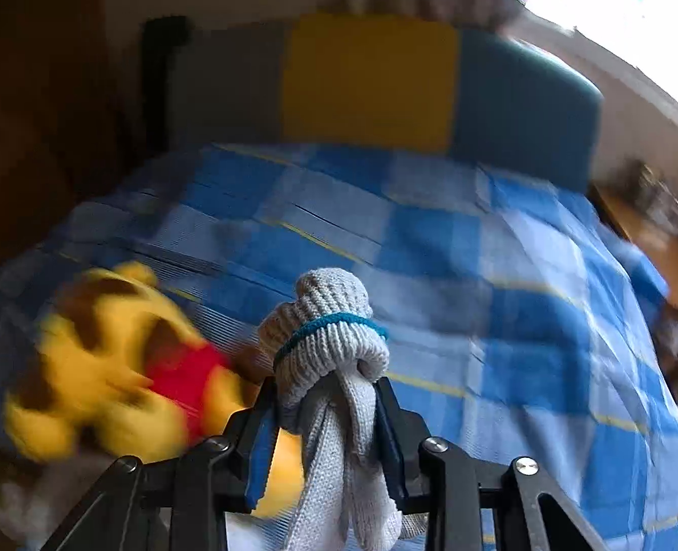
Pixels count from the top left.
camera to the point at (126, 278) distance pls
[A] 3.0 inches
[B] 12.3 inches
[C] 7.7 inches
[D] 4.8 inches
C

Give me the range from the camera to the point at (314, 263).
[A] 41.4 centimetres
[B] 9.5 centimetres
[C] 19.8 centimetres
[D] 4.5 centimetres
A

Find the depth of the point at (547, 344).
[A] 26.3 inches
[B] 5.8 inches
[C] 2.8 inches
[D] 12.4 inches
D

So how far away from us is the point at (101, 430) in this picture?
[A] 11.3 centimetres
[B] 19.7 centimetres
A

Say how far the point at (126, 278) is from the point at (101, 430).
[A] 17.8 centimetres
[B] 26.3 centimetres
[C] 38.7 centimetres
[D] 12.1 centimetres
D

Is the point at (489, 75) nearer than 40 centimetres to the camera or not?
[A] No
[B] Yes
A

